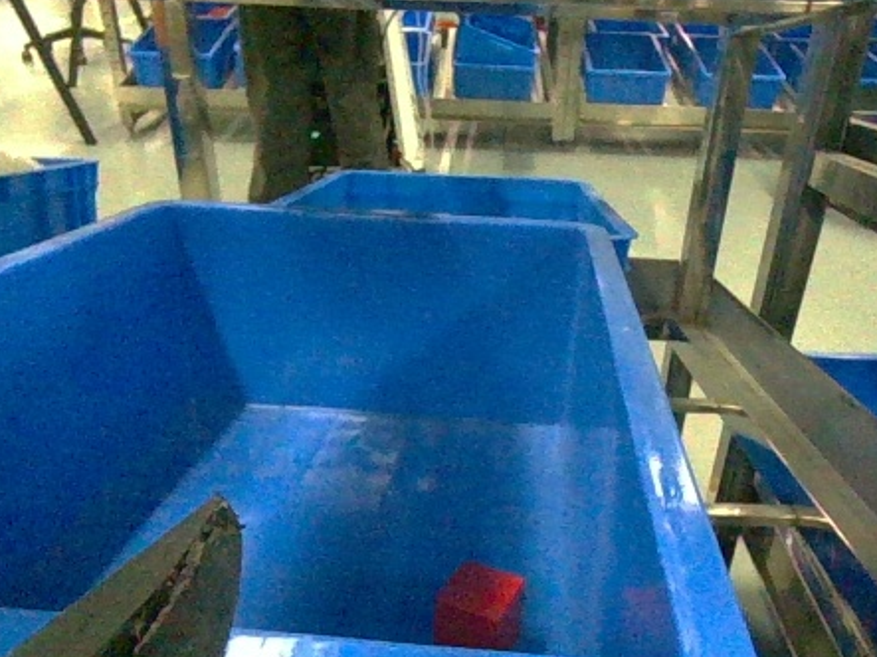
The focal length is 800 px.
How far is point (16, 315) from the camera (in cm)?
43.0
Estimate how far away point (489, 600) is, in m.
0.385
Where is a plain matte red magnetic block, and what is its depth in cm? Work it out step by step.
Position in the image: (478, 602)
Edges: (438, 602), (520, 609)
Span in pixels = √((520 - 438)² + (609 - 602)²) = 82 px
Real span ≈ 4.1 cm
Depth = focal length · real span / span in pixels = 800 · 4.1 / 82 = 40.0 cm
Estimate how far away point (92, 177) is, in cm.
99.5
